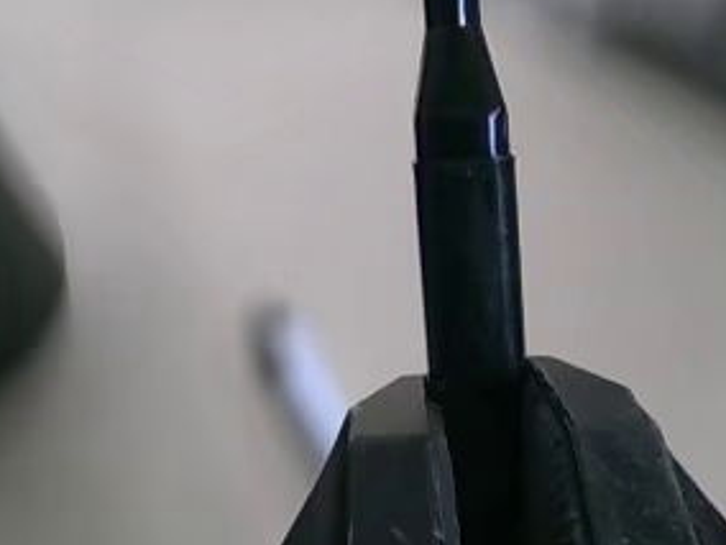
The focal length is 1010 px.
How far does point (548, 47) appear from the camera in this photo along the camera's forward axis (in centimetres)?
22.4

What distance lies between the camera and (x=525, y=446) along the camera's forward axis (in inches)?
3.57

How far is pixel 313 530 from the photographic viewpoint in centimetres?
7.2

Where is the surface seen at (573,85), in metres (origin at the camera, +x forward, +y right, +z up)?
(0.221, 0.046, 0.041)

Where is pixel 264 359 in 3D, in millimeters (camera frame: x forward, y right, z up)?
(200, -19, -18)

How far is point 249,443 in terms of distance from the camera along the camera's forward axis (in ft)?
0.64

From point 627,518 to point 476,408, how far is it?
0.03 metres

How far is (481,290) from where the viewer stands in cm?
9.7

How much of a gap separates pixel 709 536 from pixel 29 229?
153mm

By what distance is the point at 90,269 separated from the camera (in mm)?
206

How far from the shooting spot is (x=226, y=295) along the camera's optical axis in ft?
0.67

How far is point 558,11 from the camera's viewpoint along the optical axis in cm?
22.7

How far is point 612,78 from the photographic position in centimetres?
22.1

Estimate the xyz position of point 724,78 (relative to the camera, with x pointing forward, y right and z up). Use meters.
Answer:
(0.219, 0.079, 0.042)
